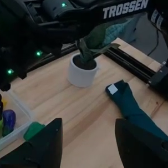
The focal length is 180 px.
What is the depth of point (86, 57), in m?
0.564
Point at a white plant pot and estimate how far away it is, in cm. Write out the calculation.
Location: (81, 71)
Edge pixels: (69, 66), (94, 76)
Size in the image = sqrt((94 - 69)^2 + (76 - 66)^2) = 27 px
True size: about 9.0 cm
Depth = focal length * true size / size in the image = 180 * 9.0 / 27 = 60.0 cm
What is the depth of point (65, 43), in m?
0.294
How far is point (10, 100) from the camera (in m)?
0.522
